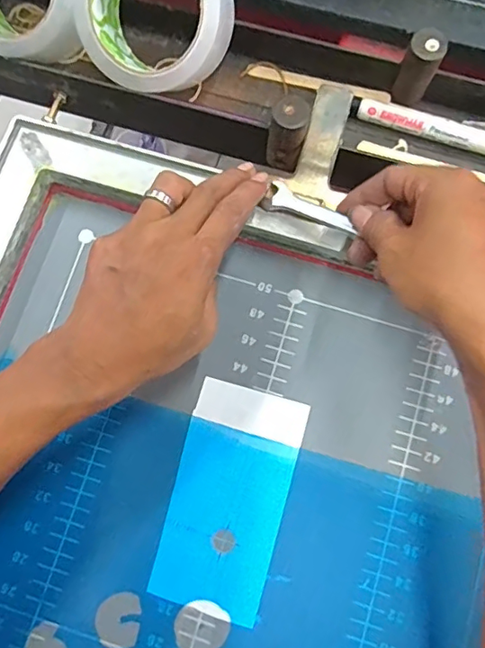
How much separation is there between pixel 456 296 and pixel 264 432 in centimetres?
16.2

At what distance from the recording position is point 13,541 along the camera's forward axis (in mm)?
331

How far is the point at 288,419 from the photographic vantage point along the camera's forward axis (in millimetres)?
348

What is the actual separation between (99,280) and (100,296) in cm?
1.1

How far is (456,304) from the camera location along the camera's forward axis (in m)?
0.236

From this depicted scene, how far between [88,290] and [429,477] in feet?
0.806

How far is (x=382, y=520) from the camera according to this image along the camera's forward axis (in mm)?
334

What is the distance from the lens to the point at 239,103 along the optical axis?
407mm

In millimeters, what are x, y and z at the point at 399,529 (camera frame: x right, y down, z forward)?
(100, 132, 333)

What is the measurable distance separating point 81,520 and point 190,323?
15.4 centimetres

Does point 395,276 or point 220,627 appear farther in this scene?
point 220,627

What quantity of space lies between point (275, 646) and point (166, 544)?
0.091m

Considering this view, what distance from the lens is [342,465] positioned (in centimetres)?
34.3

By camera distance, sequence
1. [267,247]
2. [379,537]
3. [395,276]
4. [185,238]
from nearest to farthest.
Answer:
[395,276]
[185,238]
[379,537]
[267,247]

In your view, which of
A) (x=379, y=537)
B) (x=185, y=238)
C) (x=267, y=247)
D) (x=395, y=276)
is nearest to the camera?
(x=395, y=276)

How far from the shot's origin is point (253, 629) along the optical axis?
0.319 meters

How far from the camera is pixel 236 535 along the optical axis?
13.06 inches

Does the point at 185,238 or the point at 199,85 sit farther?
the point at 199,85

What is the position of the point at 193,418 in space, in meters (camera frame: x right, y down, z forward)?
(-0.033, 0.063, 0.348)

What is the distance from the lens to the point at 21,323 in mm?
365

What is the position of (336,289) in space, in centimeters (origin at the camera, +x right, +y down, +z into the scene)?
(6.6, -2.4, 36.7)

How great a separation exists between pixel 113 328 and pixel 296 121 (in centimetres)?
17.5
